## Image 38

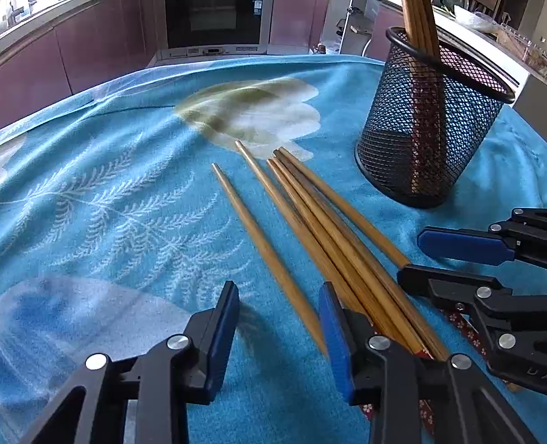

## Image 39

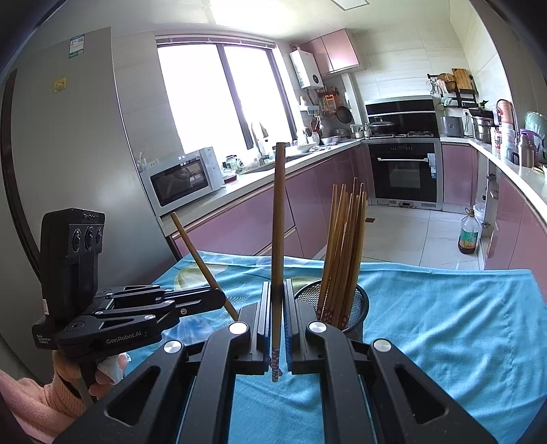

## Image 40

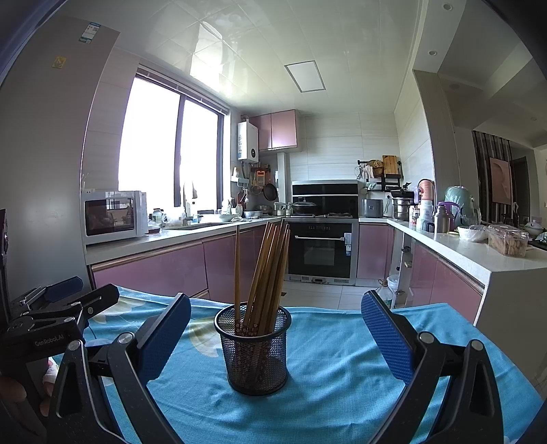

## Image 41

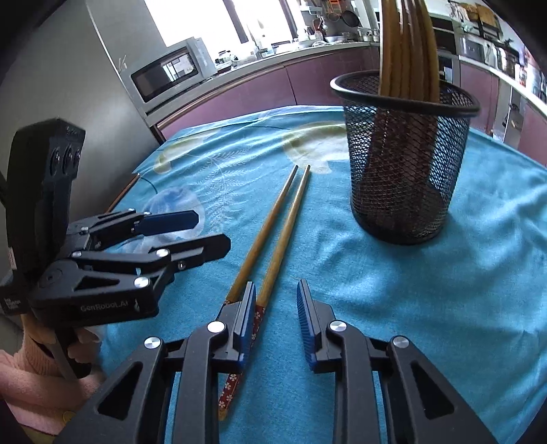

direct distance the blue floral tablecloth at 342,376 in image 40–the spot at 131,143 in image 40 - 187 cm
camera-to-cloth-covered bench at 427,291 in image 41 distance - 10 cm
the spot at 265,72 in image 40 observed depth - 163 cm
